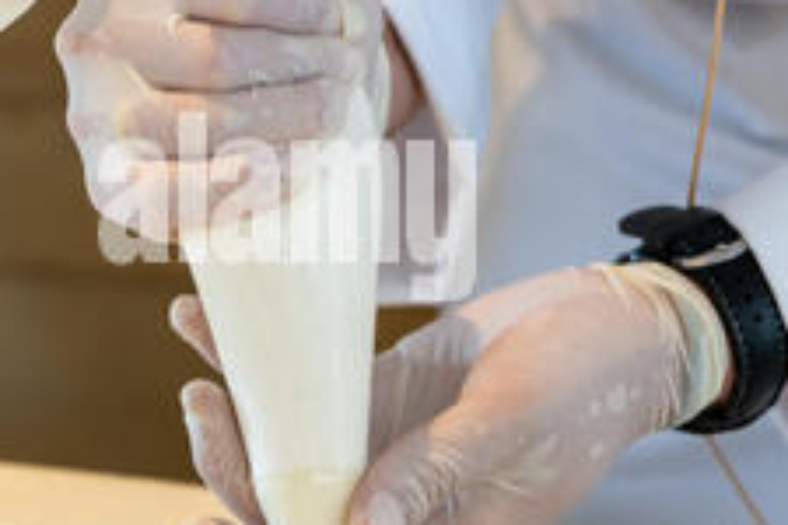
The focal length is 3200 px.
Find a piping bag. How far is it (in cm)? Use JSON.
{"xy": [302, 355], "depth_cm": 99.0}
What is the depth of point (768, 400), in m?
1.072
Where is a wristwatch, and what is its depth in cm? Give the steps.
Pixel: (730, 302)
Edge pixels: (674, 208), (768, 407)
Apparent span = √((768 - 674)² + (407 - 208)²) = 220 px
Real span ≈ 7.4 cm
Depth = focal length · real span / apparent span = 3200 · 7.4 / 220 = 107.6 cm
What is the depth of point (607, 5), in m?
1.285
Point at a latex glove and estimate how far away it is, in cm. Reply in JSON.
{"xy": [481, 421], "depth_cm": 100.6}
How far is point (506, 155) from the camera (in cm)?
132.5
